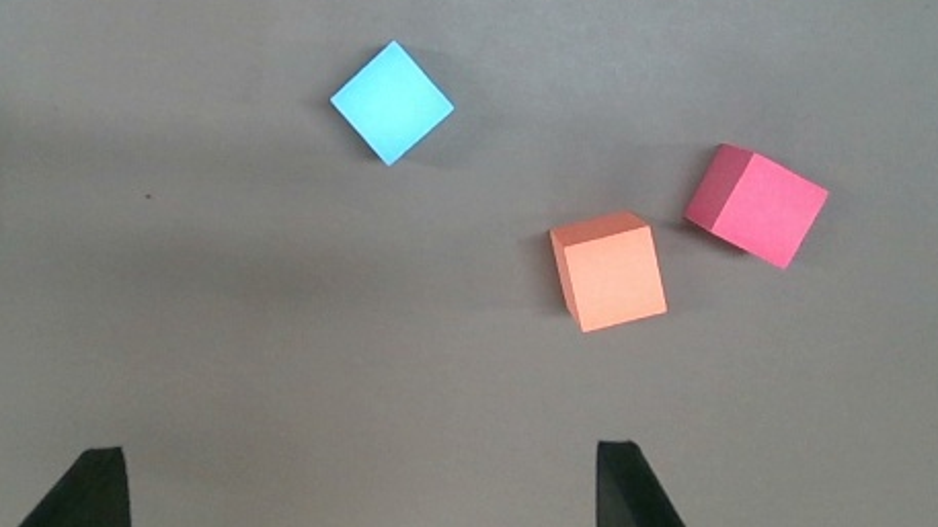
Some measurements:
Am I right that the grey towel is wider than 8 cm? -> No grey towel in view, so I can't say.
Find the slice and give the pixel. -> No slice in view, so I can't say.
